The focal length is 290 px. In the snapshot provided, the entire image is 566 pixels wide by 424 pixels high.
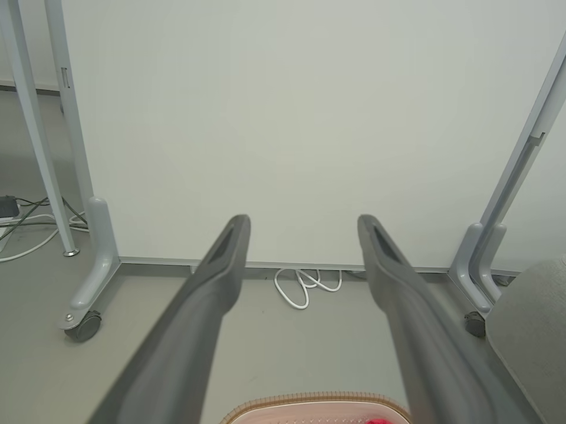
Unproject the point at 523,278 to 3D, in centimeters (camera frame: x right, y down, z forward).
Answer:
(47.2, 13.2, 51.6)

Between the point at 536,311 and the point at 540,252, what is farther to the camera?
the point at 540,252

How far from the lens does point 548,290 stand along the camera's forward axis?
0.451 meters

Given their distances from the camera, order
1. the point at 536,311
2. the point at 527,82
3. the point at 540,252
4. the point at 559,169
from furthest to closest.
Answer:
the point at 540,252
the point at 559,169
the point at 527,82
the point at 536,311

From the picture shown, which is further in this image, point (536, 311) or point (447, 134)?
point (447, 134)

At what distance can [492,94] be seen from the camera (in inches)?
22.54

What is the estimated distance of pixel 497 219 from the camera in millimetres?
742

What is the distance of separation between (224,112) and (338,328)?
0.569 m

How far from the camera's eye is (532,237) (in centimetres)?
77.8

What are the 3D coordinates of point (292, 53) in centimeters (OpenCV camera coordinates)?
(1.9, -30.3, 53.7)

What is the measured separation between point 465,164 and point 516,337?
39.0 centimetres

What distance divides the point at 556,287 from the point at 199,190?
722 millimetres

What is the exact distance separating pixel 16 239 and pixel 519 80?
4.621 ft

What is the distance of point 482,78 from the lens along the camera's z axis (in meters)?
0.556

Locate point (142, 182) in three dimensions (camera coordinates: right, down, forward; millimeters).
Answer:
(-308, -67, 668)

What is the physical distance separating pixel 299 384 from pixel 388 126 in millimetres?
575

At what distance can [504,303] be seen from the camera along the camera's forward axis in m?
0.541

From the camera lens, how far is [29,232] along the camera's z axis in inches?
37.64

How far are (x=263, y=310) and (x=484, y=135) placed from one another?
687 millimetres

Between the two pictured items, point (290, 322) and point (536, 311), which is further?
point (290, 322)

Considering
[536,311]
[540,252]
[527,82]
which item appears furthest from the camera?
[540,252]

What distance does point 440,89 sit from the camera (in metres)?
0.569

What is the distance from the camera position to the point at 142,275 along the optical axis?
829 mm
